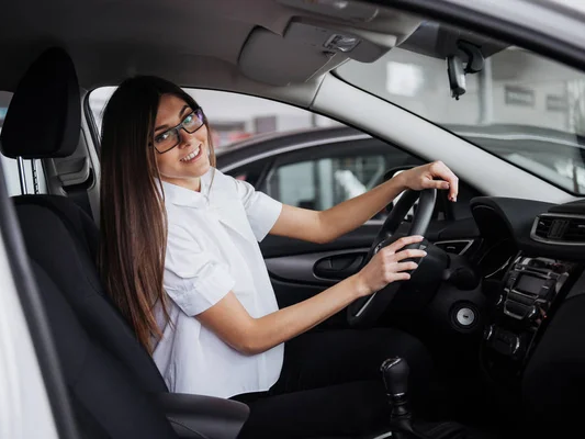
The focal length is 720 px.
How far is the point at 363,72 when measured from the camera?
243 cm

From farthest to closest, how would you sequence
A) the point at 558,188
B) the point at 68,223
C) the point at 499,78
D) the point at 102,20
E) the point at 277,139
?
the point at 499,78 > the point at 277,139 > the point at 558,188 > the point at 102,20 > the point at 68,223

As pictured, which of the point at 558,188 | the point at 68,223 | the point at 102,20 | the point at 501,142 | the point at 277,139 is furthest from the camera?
the point at 277,139

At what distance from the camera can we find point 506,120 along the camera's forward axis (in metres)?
6.73

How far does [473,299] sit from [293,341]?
0.52m

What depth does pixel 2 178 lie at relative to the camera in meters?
0.84

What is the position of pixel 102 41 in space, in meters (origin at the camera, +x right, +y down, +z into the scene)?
(-0.52, -0.49, 1.97)

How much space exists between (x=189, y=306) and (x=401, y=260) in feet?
1.55

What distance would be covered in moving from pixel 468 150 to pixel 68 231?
4.28 ft

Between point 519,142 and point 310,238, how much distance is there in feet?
5.22

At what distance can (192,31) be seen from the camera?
194 cm

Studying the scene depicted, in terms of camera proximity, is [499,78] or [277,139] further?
[499,78]

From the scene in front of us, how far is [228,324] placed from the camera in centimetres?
155

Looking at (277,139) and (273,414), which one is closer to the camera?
(273,414)

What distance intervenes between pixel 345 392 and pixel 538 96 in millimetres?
7804

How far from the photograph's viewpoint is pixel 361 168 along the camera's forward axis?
204 inches

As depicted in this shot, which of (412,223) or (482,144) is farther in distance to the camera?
(482,144)

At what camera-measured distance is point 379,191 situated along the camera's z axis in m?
1.97

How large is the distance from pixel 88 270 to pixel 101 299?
68 millimetres

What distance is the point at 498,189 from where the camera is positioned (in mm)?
2226

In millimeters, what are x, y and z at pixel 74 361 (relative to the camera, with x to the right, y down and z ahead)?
(-328, 214, 1082)

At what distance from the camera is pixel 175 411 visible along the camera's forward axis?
1.37 metres

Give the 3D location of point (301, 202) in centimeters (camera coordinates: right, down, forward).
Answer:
(7, -14, 590)
